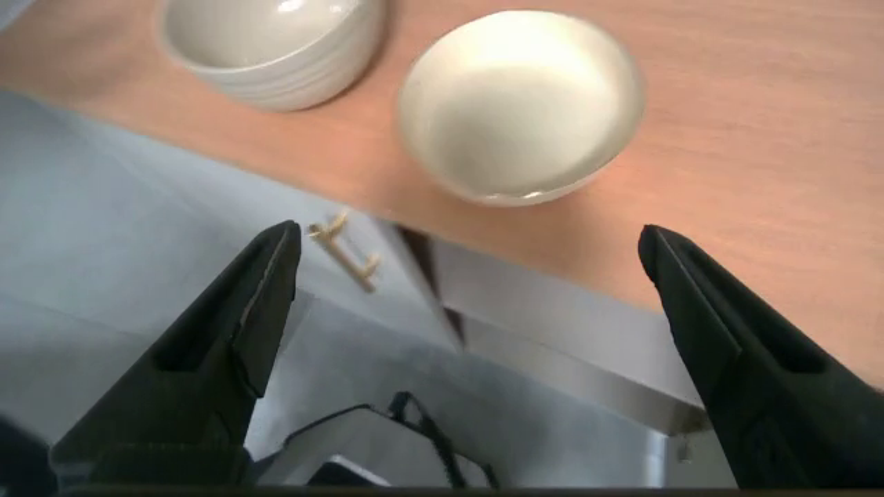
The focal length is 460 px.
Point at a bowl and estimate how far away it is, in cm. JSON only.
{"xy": [270, 42], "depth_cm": 33.9}
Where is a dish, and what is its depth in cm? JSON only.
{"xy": [522, 104], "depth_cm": 29.1}
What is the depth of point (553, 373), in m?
0.855
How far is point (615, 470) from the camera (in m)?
0.838
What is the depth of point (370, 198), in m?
0.277
